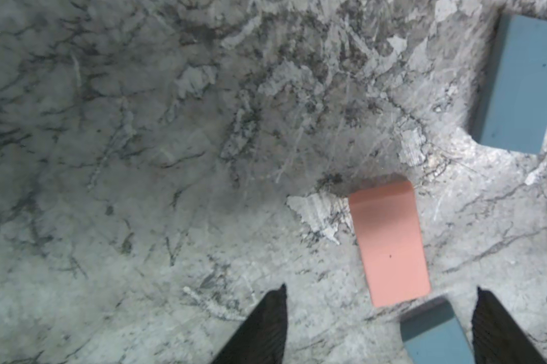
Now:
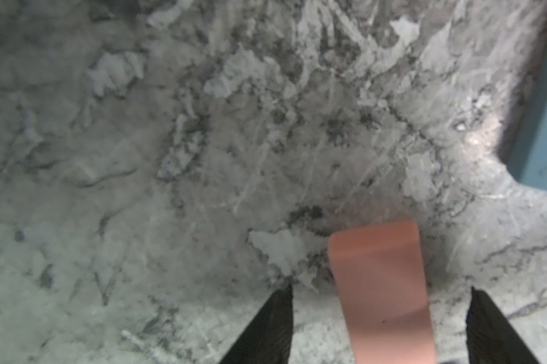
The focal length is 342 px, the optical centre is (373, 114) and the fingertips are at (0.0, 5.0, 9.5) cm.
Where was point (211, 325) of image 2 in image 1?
[255, 277]
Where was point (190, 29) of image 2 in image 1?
[250, 48]
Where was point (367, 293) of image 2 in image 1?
[377, 235]
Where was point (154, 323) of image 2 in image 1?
[210, 278]
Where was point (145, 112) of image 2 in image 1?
[214, 108]
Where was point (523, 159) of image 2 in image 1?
[481, 129]
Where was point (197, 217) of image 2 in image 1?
[248, 188]
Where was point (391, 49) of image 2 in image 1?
[388, 57]
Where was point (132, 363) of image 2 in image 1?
[190, 316]
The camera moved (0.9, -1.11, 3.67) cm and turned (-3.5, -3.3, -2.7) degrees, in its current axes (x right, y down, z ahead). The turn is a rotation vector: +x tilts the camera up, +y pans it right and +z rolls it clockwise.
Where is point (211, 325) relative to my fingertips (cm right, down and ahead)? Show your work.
Match in image 1: (255, 277)
Lens distortion: small
Without the rotation = (255, 277) rotated by (3.5, 3.3, 2.7) degrees = (273, 244)
Parallax in y = 244 - 325 = -81 px
Pixels from centre = 244 - 114 = 130 px
Depth = (focal length * move down - pixels from centre * move ahead) / parallax = (342 * (-1.11) - 130 * 3.67) / (-81) = (-379.62 - 477.1) / (-81) = -856.72 / (-81) = 10.6 cm
Right of the camera: about -5.1 cm
Down from the camera: about 6.2 cm
Offset = (right, down, depth) - fingertips = (-5.1, 6.2, 10.6) - (0.0, 5.0, 9.5) = (-5.1, 1.2, 1.1) cm
Between the fingers? no
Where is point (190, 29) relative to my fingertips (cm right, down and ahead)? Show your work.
Match in image 1: (250, 48)
Lens distortion: small
Without the rotation = (250, 48) rotated by (3.5, 3.3, 2.7) degrees = (274, 22)
Parallax in x = 274 - 190 = 84 px
Pixels from centre = 274 - 373 = -99 px
Depth = (focal length * move right - pixels from centre * move ahead) / parallax = (342 * 0.9 - (-99) * 3.67) / 84 = (307.8 - (-363.33)) / 84 = 671.13 / 84 = 8.0 cm
Right of the camera = (x - centre x) * depth / focal length = (190 - 373) * 8.0 / 342 = -4.3 cm
Down from the camera = (y - centre y) * depth / focal length = (29 - 114) * 8.0 / 342 = -2.0 cm
Offset = (right, down, depth) - fingertips = (-4.3, -2.0, 8.0) - (0.0, 5.0, 9.5) = (-4.3, -7.0, -1.5) cm
Between the fingers? no
